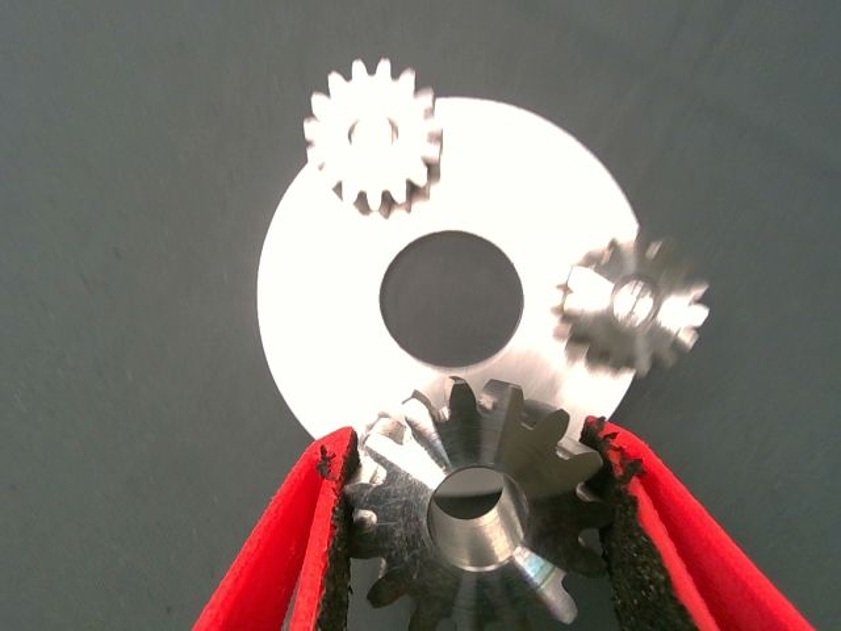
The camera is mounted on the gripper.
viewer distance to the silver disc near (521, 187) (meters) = 0.181
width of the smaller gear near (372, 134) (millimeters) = 44
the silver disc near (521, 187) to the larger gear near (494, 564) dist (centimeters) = 13.5
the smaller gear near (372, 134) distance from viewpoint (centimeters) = 15.5
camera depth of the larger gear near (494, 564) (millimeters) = 76
